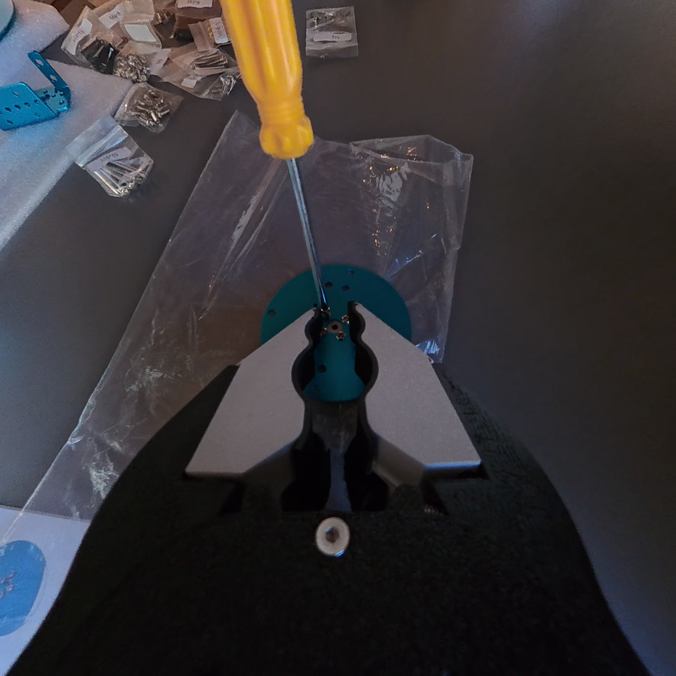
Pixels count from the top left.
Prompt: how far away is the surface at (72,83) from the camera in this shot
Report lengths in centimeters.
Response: 23.2 cm.

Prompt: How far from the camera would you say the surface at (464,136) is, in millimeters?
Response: 191 mm.

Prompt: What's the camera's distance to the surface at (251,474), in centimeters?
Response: 6.4 cm.

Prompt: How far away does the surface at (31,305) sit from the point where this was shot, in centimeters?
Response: 17.7 cm.

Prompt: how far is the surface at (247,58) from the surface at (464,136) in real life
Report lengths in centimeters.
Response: 17.2 cm.

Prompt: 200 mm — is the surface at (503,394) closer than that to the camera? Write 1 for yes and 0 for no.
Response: 1

